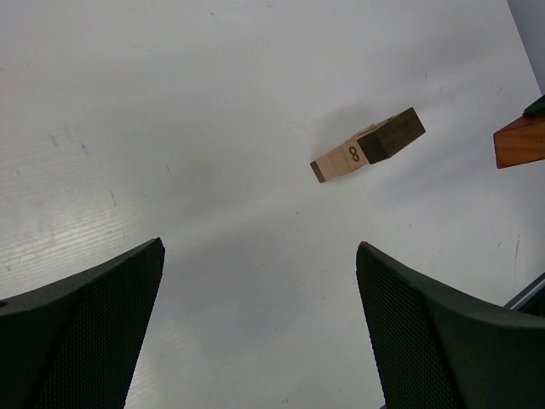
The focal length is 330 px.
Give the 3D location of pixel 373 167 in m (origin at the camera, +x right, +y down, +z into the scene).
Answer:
(0.146, -0.056, 0.477)

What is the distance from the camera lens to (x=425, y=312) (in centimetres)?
8.0

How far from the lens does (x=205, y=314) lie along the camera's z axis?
0.367m

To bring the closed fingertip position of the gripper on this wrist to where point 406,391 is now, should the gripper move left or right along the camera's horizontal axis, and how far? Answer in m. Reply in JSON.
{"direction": "right", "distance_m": 0.043}

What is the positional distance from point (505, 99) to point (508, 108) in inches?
0.73

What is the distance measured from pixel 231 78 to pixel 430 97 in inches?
13.12

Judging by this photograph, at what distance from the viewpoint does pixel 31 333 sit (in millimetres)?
69

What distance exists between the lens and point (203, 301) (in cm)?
36.7

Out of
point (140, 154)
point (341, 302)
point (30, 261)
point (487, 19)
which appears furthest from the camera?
point (487, 19)

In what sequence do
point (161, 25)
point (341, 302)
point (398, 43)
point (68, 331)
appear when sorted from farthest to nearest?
point (398, 43) > point (341, 302) > point (161, 25) > point (68, 331)

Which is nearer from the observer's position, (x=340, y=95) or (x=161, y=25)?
(x=161, y=25)

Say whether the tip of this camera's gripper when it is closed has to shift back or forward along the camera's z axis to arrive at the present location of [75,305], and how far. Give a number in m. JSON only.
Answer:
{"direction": "back", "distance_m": 0.066}

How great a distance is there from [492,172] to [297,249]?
0.400 m

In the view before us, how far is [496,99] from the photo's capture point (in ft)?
1.966

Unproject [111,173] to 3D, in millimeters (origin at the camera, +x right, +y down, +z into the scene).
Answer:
(-168, -35, 347)

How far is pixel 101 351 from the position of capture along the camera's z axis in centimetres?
9.7

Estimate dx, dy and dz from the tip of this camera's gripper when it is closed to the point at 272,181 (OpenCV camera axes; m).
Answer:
(0.007, -0.048, 0.265)

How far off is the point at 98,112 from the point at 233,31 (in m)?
0.195

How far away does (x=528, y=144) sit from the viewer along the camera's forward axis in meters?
0.244

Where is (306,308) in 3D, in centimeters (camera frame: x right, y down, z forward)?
(4.4, 12.6, 41.3)

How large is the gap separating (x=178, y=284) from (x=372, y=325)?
276mm

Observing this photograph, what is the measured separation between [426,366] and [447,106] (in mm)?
571

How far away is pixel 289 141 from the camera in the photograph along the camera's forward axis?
430 mm

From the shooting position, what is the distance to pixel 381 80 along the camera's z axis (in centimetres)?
50.2

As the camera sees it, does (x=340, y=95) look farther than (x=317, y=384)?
Yes

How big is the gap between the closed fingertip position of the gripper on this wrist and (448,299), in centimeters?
8.3
